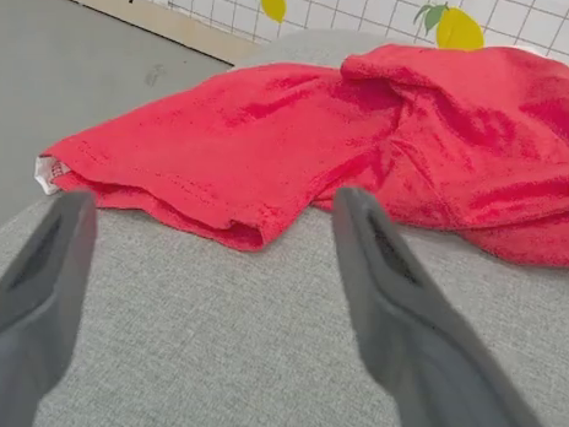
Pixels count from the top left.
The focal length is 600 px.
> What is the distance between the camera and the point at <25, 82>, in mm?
976 mm
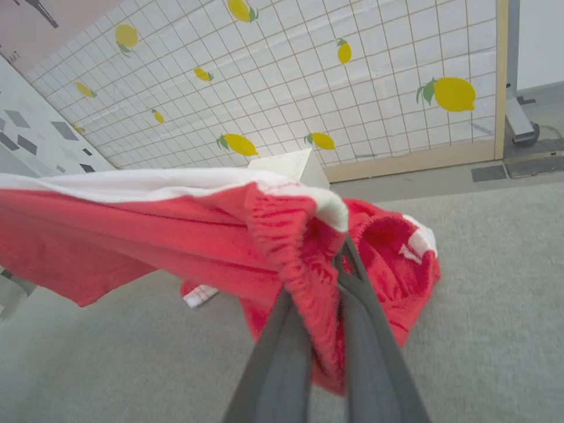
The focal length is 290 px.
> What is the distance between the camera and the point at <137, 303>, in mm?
307 mm
